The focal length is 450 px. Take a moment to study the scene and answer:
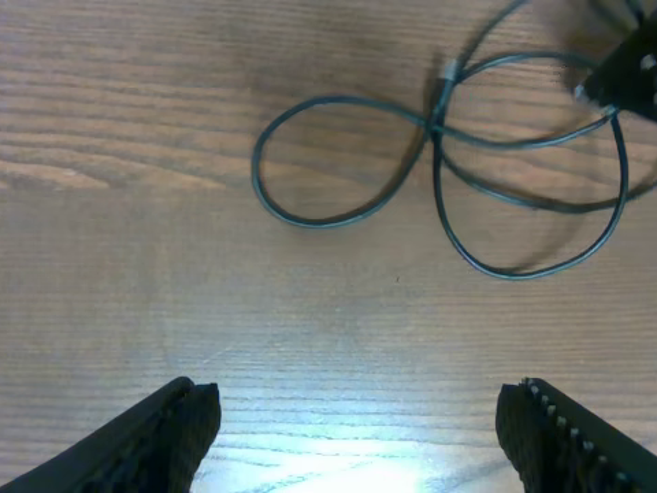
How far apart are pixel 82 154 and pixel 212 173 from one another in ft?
0.276

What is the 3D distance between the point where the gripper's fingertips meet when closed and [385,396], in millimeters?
209

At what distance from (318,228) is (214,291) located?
0.259 ft

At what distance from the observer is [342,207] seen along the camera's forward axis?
302 millimetres

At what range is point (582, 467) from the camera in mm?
67

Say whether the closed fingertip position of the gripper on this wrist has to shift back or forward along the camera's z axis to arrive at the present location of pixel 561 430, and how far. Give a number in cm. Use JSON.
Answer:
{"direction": "back", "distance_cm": 2.2}

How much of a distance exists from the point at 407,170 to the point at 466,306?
10.1 cm

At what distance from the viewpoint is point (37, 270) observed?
0.293 meters

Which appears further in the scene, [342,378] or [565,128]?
[565,128]

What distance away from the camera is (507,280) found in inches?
11.83

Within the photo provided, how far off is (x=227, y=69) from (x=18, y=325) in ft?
0.695

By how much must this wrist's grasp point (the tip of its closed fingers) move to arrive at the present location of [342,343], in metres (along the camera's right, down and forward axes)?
(0.004, 0.030, 0.199)

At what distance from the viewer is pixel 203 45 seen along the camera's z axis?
31.0 cm

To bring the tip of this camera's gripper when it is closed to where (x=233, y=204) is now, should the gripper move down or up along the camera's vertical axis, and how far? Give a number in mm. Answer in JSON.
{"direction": "up", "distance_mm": 61}

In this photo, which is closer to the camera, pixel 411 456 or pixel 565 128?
pixel 411 456

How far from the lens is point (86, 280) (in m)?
0.293

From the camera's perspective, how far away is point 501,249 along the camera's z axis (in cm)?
30.2

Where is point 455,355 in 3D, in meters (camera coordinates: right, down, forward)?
(0.086, 0.074, 0.295)

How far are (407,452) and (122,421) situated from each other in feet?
0.833

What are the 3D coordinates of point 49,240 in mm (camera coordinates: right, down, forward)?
(-177, -4, 295)

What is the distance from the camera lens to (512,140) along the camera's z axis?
31.0 cm

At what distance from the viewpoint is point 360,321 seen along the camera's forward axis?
11.63 inches

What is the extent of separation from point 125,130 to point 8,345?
6.02 inches

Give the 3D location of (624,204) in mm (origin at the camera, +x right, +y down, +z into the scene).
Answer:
(215, -30, 305)
